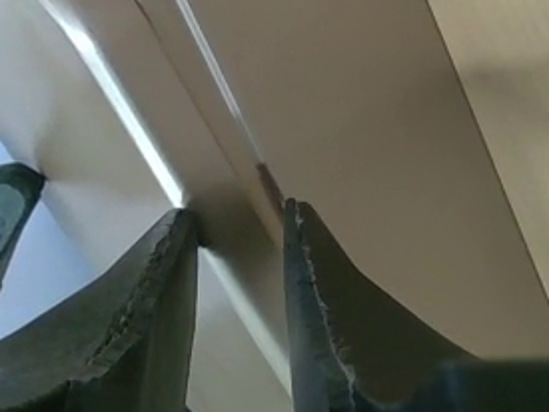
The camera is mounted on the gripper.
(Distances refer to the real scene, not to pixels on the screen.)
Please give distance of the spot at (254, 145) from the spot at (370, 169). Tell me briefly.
approx 2.8 cm

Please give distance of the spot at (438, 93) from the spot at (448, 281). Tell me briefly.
approx 4.2 cm

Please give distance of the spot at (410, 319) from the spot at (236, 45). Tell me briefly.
approx 7.5 cm

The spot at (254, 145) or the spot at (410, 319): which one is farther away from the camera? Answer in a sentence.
The spot at (254, 145) is the more distant one.

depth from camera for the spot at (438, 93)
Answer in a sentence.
It's about 17.4 cm away.

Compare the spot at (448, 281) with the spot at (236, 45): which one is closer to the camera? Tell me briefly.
Looks like the spot at (236, 45).

